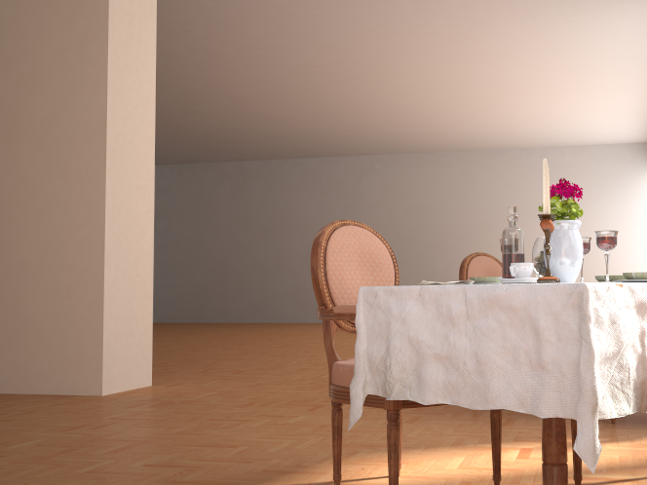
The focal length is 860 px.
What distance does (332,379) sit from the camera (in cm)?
286

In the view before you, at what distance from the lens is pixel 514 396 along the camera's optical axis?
2022 mm

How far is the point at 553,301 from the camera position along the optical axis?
195cm

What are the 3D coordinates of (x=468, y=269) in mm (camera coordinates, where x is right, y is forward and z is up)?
(935, 5536, -173)

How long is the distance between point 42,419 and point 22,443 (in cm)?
81

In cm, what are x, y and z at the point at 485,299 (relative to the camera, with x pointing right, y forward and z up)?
(40, 210, -14)

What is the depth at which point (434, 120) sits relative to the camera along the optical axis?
16464 millimetres

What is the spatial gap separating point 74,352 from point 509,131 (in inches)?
521

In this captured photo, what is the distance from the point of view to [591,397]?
185cm

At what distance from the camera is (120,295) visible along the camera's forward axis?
610 centimetres

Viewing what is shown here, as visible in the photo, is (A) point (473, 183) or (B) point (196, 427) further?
(A) point (473, 183)

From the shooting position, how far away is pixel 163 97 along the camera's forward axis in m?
14.8

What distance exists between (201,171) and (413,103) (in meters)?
8.35

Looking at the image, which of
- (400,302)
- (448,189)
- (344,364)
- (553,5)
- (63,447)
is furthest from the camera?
(448,189)

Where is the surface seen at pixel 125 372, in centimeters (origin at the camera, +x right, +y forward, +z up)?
(-137, 614, -90)

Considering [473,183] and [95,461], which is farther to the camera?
[473,183]

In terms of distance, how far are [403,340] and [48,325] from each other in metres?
4.25

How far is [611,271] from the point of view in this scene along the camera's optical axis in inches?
739

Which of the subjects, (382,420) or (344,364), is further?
(382,420)

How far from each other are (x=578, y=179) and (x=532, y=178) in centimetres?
102

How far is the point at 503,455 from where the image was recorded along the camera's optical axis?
11.4ft

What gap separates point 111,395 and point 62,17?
8.62 ft

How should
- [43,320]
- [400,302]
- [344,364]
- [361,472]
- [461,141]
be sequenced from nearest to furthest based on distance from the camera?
[400,302], [344,364], [361,472], [43,320], [461,141]
